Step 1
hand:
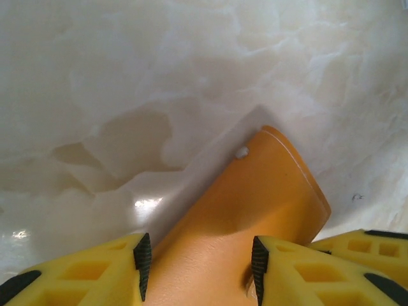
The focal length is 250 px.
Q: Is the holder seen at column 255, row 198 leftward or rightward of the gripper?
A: Right
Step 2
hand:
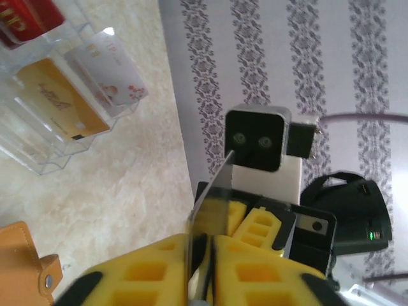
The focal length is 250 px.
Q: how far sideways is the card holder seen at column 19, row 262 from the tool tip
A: 16.0 cm to the left
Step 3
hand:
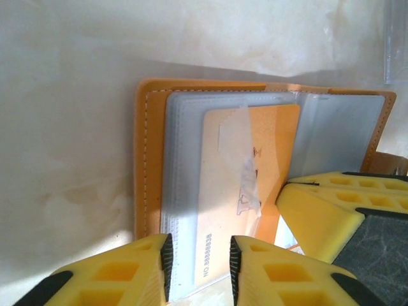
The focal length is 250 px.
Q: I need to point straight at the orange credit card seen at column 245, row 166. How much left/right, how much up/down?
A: 1.9 cm to the right, 1.9 cm up
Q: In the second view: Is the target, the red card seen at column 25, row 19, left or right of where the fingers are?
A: Left
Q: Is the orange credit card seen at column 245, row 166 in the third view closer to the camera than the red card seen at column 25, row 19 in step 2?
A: Yes
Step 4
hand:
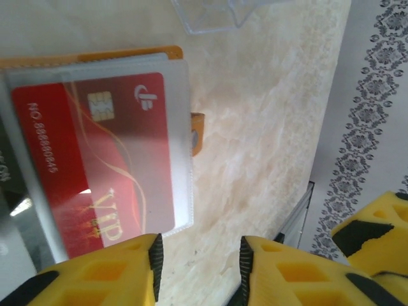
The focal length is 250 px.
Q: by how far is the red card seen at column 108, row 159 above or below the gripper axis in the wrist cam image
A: 2.4 cm up
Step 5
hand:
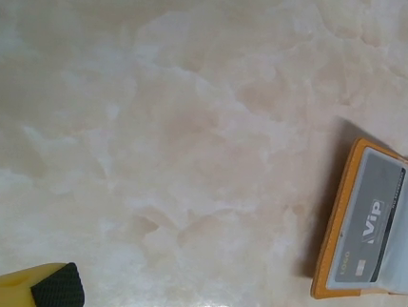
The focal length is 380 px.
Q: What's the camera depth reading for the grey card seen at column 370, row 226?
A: Roughly 25.5 cm
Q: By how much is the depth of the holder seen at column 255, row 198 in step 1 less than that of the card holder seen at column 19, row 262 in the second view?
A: 11.3 cm
